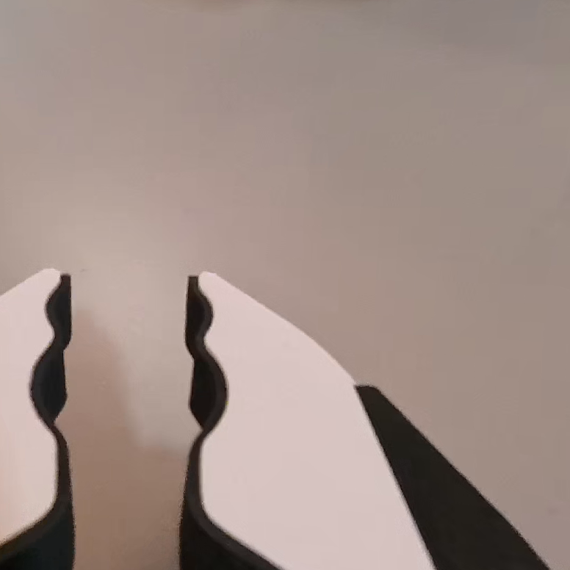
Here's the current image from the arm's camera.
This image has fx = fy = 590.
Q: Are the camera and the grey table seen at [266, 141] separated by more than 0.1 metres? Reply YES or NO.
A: YES
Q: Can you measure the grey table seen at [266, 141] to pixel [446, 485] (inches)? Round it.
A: 7
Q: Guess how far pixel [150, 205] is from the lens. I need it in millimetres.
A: 236
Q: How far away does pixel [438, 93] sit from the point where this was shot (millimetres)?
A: 248
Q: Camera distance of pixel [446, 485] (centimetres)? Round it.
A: 9
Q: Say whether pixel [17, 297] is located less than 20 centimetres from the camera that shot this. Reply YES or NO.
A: YES
